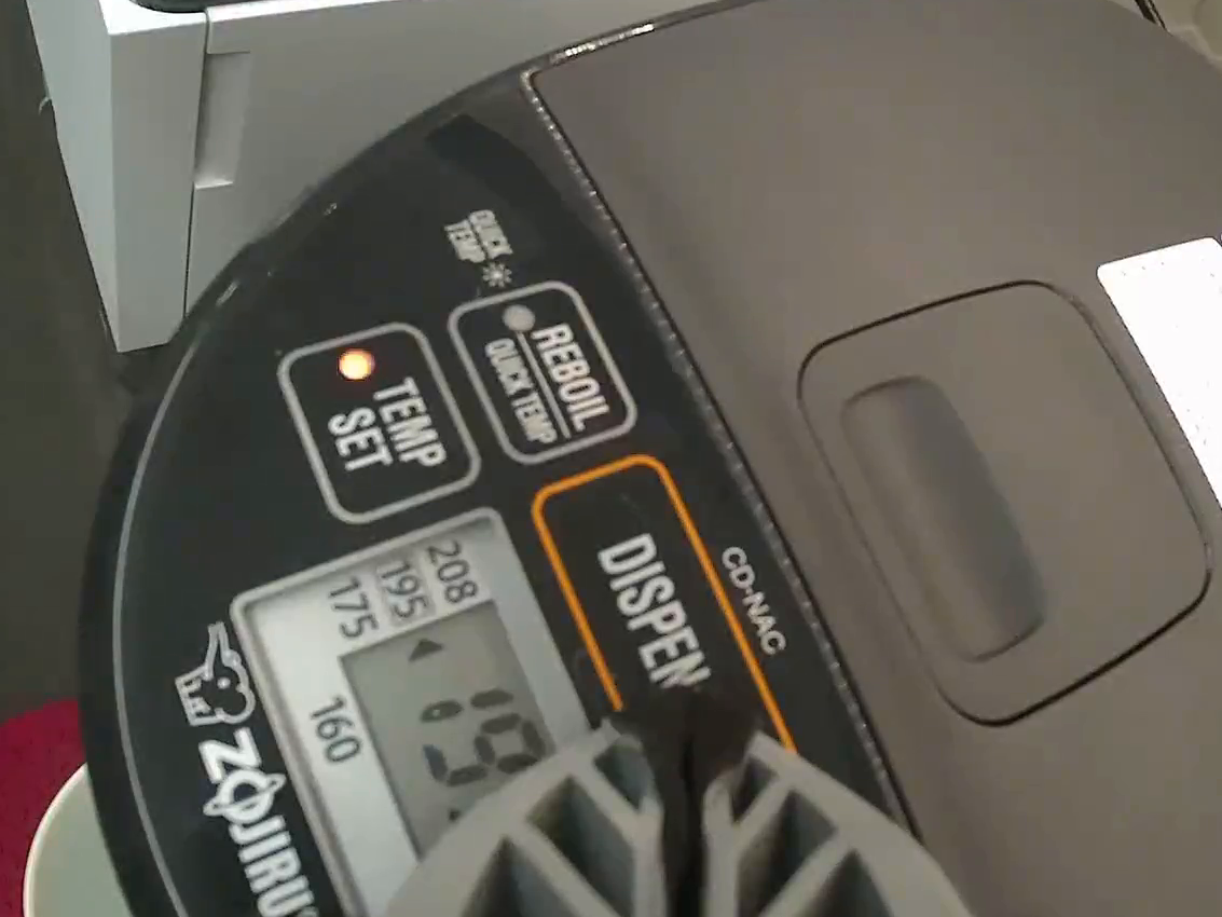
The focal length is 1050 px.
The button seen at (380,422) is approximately 0.019 m in width.
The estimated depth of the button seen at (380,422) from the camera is 0.127 m.
